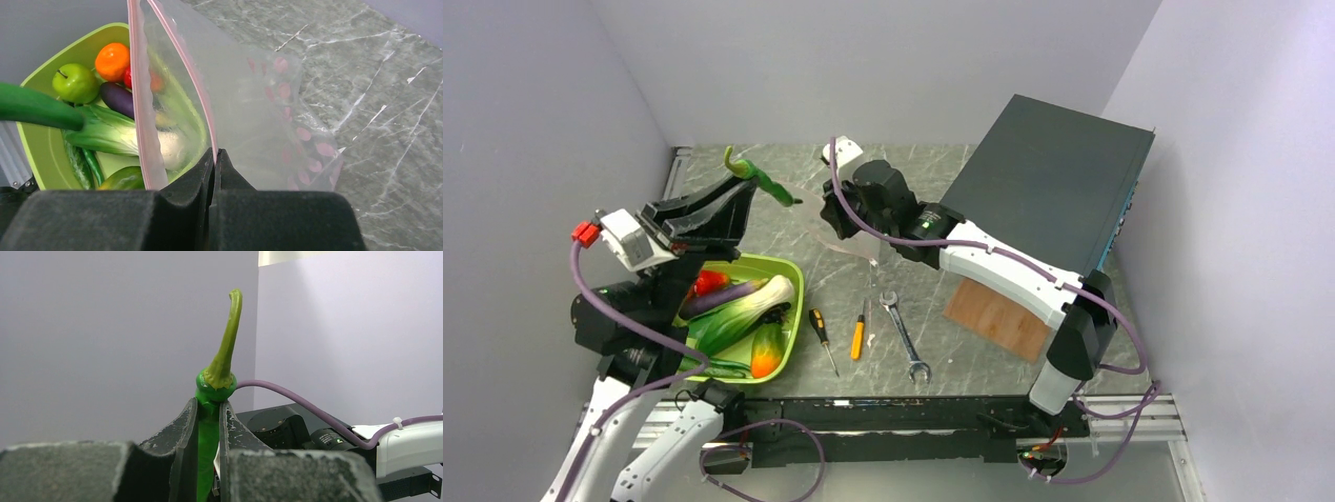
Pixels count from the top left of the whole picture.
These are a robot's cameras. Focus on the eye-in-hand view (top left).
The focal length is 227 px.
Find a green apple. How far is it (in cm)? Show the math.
Location: (76, 82)
Opposite edges: (70, 101), (82, 64)
Apparent size = √((82 - 70)² + (101 - 64)²) = 39 px
Physical size ≈ 7.7 cm
Depth = focal length × physical size / apparent size = 227 × 7.7 / 39 = 44.8 cm
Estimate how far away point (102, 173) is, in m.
0.436
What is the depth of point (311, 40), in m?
0.468
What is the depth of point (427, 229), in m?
0.344
